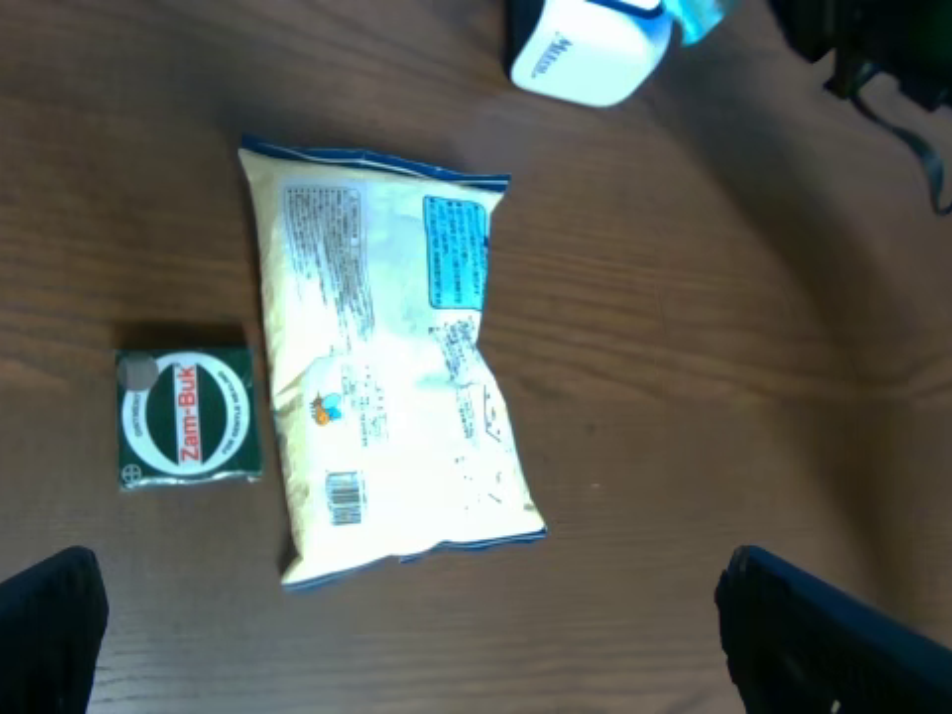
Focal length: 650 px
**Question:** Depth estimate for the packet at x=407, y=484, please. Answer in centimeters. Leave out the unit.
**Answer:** 30.2

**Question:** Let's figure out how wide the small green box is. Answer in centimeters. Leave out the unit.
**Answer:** 6.0

